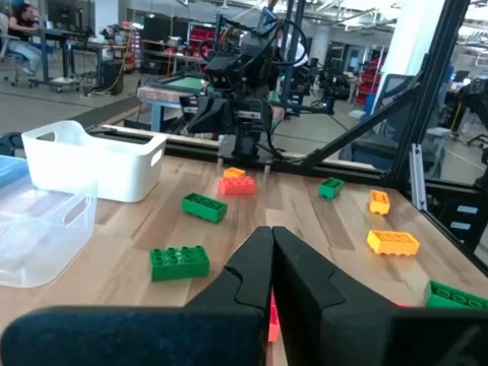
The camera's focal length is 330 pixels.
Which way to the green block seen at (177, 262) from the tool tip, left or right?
left
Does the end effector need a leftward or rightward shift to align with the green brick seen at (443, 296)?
right
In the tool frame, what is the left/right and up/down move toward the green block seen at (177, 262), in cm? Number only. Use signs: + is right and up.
-8.6, -14.6
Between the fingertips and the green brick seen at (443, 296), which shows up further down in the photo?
the green brick seen at (443, 296)
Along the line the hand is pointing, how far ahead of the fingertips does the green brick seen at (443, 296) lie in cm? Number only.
20.6
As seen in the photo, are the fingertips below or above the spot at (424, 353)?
above
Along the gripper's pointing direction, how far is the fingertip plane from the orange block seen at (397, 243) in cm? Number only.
31.9
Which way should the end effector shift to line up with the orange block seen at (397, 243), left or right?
right
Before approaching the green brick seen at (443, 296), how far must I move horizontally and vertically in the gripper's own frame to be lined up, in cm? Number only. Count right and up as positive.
21.0, -18.5
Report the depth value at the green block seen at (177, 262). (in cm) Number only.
36.0
